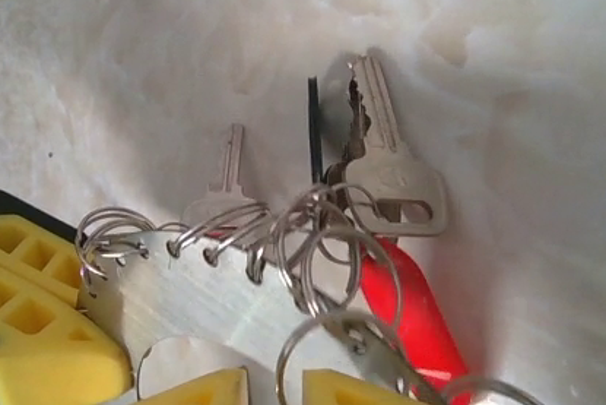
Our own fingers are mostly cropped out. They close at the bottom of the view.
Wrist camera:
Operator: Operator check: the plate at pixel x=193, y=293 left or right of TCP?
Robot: left
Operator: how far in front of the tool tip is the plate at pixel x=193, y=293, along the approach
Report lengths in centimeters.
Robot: 3.7 centimeters
